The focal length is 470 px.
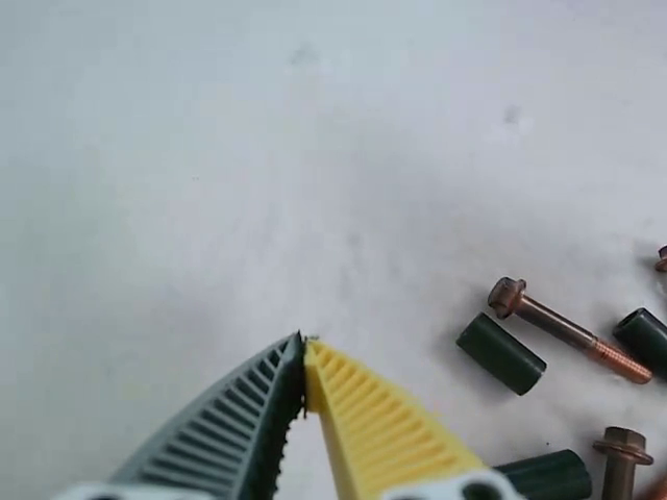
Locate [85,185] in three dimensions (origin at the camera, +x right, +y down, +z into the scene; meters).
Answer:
(-0.138, -0.038, 0.262)

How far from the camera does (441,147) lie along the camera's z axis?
0.260 metres

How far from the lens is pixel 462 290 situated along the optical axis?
0.223m

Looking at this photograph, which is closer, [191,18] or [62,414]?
[62,414]

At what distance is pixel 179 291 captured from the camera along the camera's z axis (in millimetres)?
228

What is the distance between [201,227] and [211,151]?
0.166 feet

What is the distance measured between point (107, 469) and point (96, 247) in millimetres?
107

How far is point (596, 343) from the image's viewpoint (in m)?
0.206

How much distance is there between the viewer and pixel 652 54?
29.9 cm

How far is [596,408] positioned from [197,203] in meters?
0.212

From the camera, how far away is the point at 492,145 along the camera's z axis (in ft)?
0.853

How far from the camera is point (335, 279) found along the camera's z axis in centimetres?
22.8

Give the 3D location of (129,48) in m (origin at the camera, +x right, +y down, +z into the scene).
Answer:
(-0.137, -0.136, 0.314)

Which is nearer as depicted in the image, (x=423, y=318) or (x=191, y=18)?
(x=423, y=318)

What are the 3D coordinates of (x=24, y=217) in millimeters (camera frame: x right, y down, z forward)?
(-167, -20, 255)

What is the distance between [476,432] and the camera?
19.7 cm

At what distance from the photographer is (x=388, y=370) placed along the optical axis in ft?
0.691

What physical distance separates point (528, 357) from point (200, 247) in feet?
0.530

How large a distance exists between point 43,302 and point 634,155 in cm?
31.6

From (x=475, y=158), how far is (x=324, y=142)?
0.084 meters

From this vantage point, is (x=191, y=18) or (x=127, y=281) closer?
(x=127, y=281)
